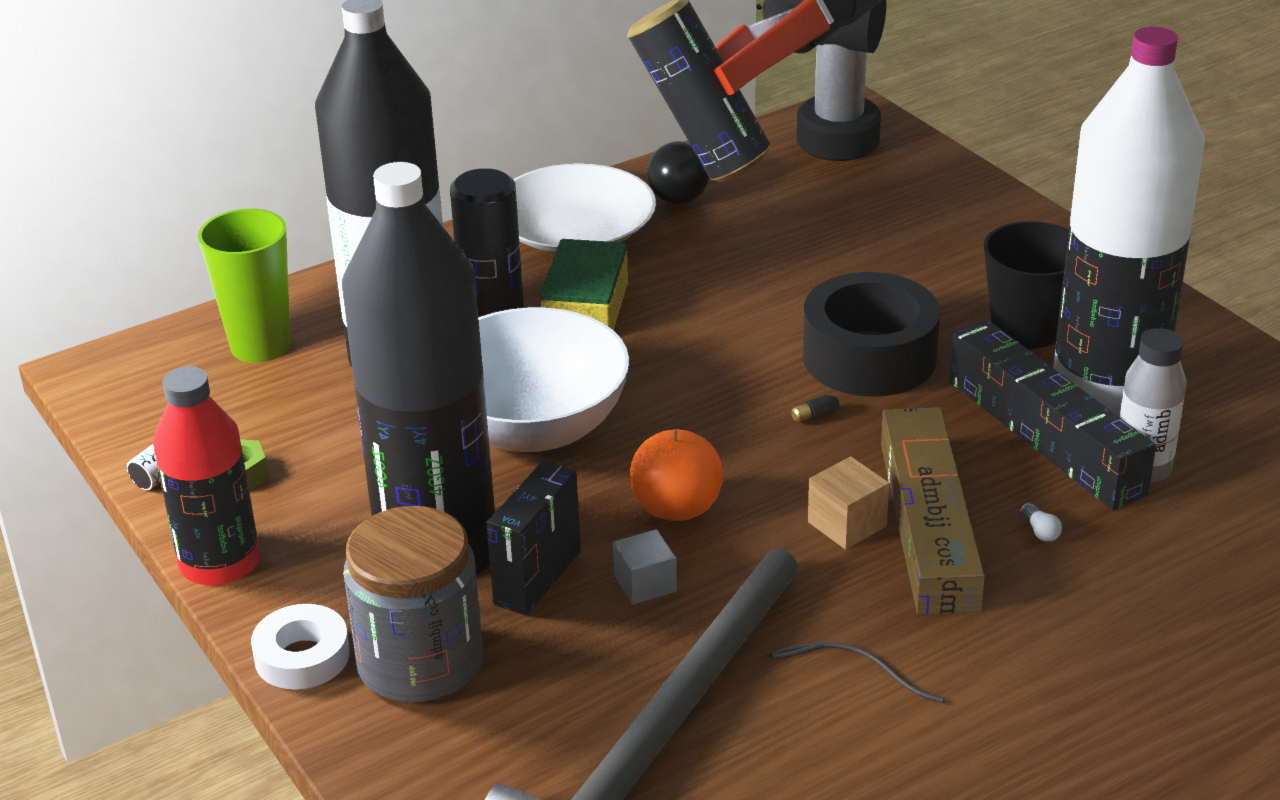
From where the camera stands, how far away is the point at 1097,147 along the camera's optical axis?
1.463 metres

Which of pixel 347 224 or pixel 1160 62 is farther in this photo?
pixel 347 224

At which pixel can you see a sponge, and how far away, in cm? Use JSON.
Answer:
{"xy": [587, 279], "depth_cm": 169.7}

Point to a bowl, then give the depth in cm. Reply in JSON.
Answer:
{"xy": [580, 204], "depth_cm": 186.8}

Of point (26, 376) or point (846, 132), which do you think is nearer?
point (26, 376)

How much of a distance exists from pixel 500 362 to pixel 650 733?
0.433 m

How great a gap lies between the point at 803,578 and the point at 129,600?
3.091ft

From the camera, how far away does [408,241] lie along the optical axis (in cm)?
130.8

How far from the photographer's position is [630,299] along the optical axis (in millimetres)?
1745

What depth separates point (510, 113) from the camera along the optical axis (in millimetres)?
2087

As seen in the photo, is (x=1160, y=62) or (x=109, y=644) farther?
(x=109, y=644)

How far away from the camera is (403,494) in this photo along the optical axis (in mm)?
1403

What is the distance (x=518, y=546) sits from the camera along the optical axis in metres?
1.387

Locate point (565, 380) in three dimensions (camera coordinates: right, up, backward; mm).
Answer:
(-59, 16, -1632)

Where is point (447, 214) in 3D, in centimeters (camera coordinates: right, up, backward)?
(-19.8, 19.1, -210.7)

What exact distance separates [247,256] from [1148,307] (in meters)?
0.695

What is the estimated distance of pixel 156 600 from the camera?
2148 mm

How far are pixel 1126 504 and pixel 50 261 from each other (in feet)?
3.274

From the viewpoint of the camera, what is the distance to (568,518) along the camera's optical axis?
4.732ft
